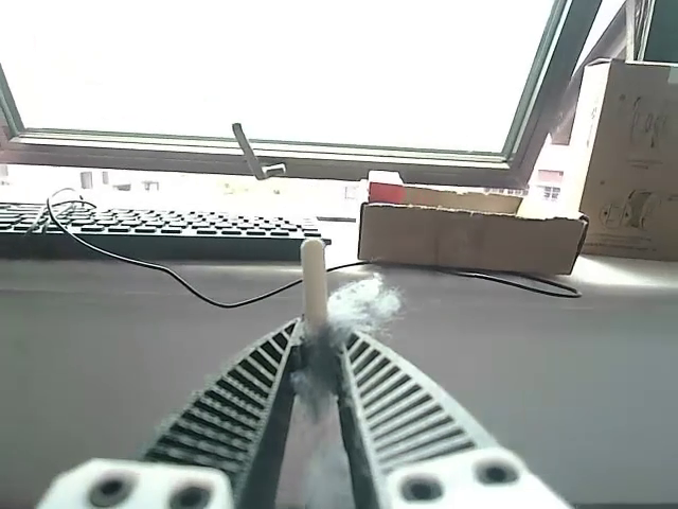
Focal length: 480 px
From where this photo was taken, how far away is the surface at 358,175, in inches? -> 29.4 inches
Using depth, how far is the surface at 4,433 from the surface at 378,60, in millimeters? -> 621 millimeters
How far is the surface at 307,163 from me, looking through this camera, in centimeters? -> 73.3 centimeters
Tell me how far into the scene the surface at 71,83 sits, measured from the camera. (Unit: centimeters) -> 66.7 centimeters
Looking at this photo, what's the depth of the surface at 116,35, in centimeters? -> 63.4 centimeters
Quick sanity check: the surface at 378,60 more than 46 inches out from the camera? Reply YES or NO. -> NO
